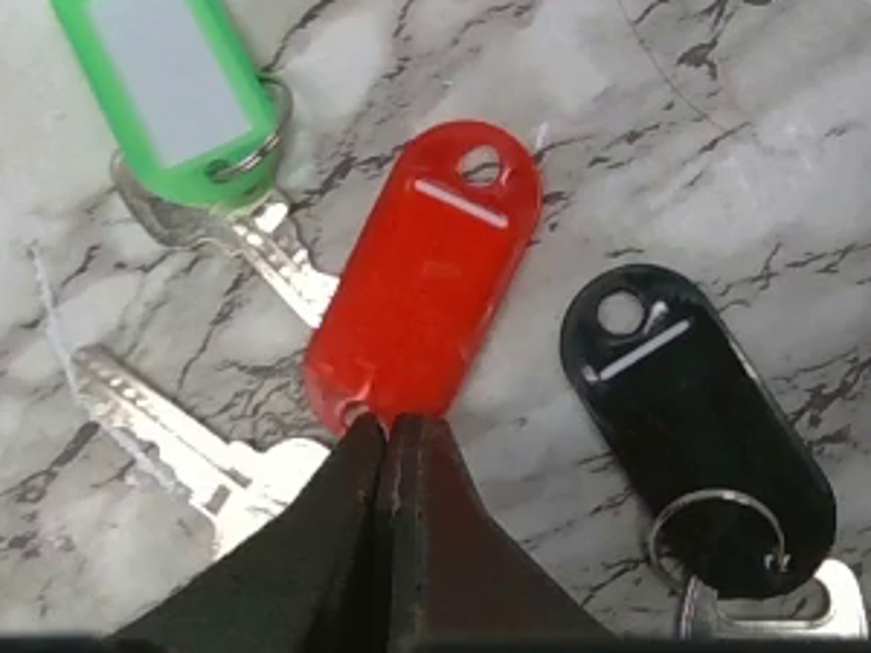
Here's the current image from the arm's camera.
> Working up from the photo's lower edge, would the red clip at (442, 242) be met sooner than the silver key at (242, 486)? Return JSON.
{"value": "no"}
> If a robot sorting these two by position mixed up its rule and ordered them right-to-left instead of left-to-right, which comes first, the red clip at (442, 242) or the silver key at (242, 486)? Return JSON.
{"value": "the red clip"}
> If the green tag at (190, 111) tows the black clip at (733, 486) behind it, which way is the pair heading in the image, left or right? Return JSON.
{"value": "left"}
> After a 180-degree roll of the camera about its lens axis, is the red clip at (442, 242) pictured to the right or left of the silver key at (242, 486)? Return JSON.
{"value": "left"}
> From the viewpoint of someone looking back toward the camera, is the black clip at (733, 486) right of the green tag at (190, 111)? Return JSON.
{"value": "no"}
